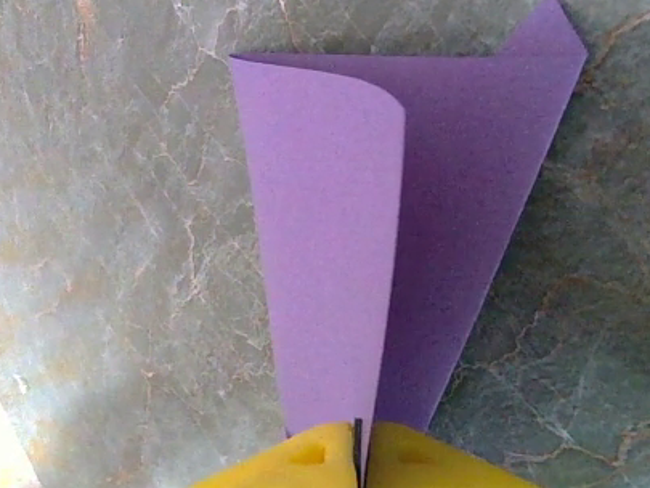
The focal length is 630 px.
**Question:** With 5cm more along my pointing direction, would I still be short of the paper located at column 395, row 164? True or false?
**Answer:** False.

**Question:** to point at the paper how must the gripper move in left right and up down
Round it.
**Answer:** Right: 0cm and up: 4cm.

